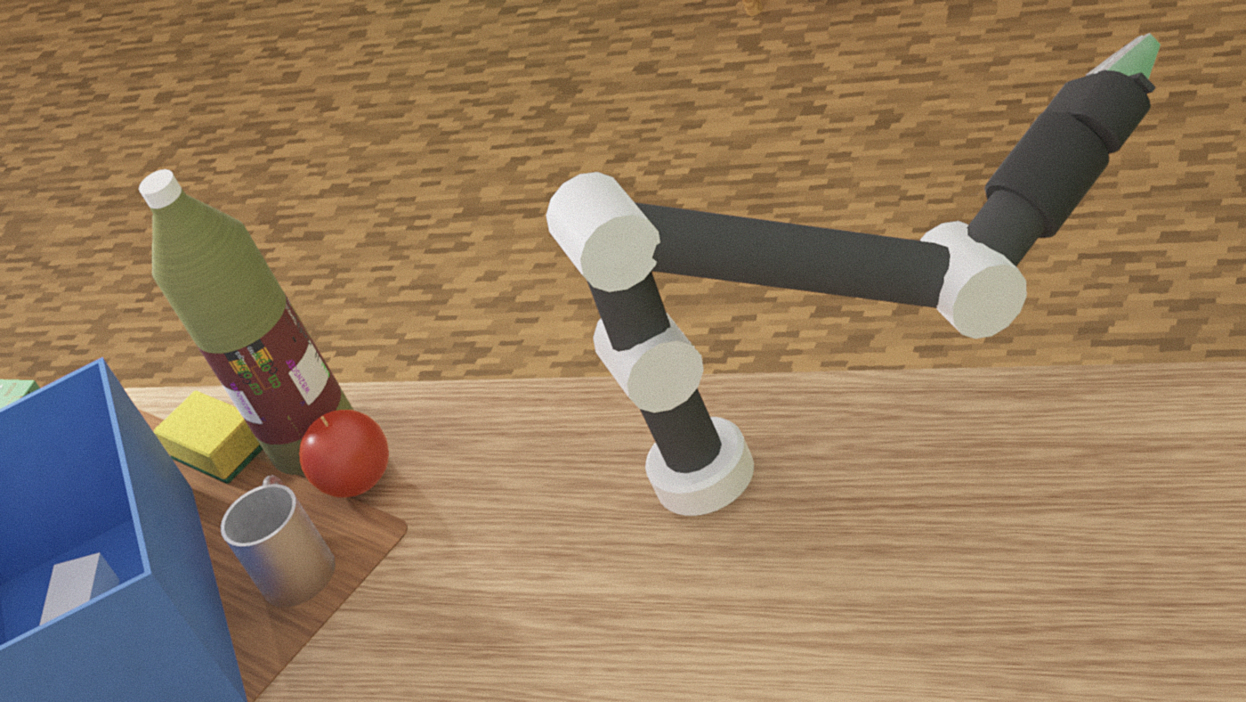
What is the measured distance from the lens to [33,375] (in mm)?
3698

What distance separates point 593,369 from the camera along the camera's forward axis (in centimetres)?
321.2

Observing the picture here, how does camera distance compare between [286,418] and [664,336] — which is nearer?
[664,336]

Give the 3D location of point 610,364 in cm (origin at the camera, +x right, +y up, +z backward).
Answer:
(-1.0, -1.1, -171.1)

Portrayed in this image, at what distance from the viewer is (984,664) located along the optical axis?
157.6 cm

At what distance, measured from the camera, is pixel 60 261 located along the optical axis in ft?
12.896

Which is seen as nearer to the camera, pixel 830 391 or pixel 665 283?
pixel 830 391

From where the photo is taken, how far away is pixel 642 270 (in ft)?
5.349

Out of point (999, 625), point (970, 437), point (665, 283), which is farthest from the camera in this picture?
point (665, 283)

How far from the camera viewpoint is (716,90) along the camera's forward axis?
361.6 centimetres

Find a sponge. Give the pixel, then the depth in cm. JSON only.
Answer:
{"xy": [209, 437], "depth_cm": 200.9}

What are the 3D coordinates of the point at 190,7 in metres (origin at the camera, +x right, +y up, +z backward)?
(-0.869, 0.690, -4.461)

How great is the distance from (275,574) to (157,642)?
141mm

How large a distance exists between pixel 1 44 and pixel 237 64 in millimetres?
703

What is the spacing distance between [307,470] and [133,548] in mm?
199

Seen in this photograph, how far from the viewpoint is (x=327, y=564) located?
1.873m

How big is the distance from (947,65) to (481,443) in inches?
67.63

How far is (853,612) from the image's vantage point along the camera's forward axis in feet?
5.423
